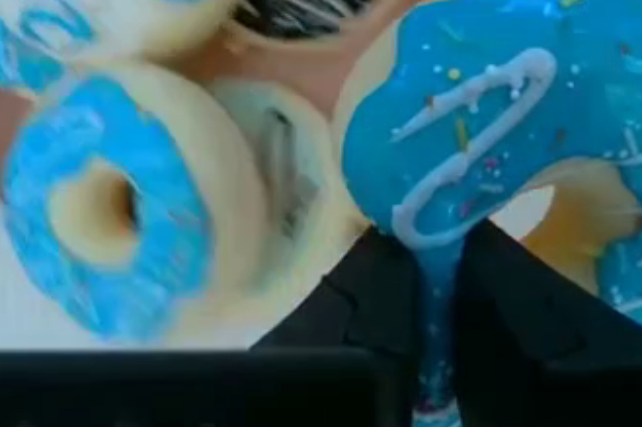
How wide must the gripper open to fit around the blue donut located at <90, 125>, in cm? 7.0 cm
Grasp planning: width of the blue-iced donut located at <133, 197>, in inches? 3.0 in
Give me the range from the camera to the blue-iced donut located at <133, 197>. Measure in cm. 18.2 cm
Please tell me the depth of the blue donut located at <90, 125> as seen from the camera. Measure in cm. 17.2 cm
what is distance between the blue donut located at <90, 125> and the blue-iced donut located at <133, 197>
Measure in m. 0.024 m
